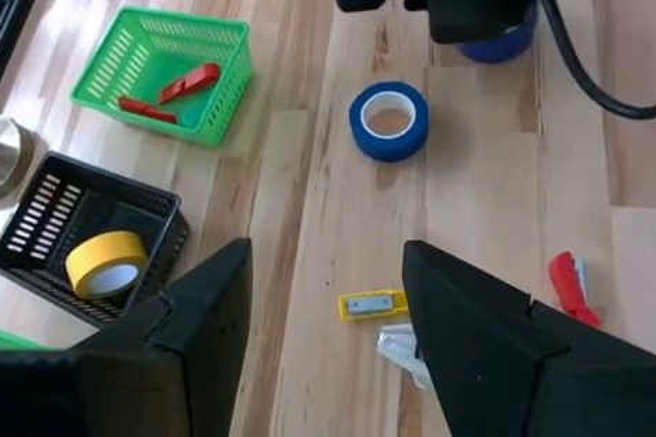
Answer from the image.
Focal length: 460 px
To pick up the blue tape roll at (388, 94), how wide is it across?
a) 61mm
b) 36mm
a)
Work out how far the blue tape roll at (388, 94) is from the camera's viewpoint.
a) 371mm
b) 810mm
c) 170mm
a)
